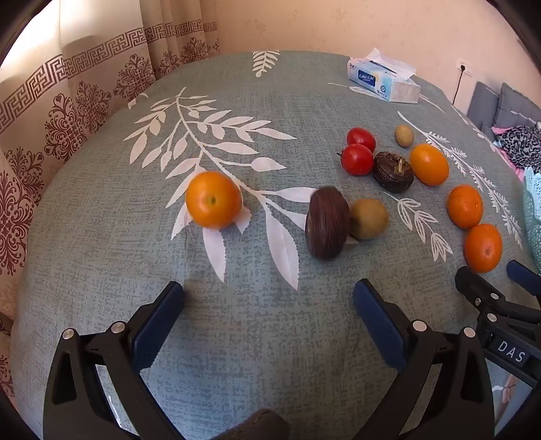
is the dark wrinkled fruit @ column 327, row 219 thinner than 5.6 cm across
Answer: Yes.
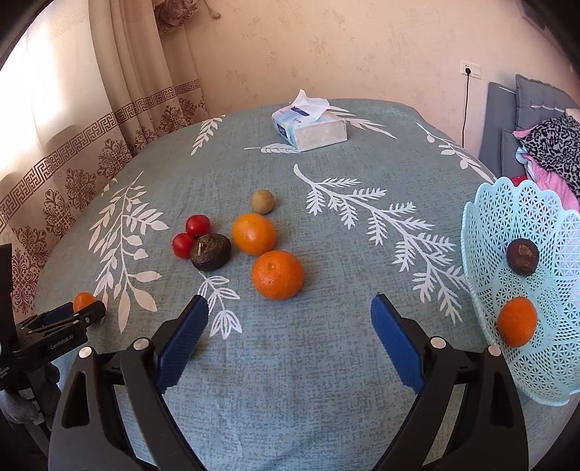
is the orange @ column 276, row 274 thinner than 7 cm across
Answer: Yes.
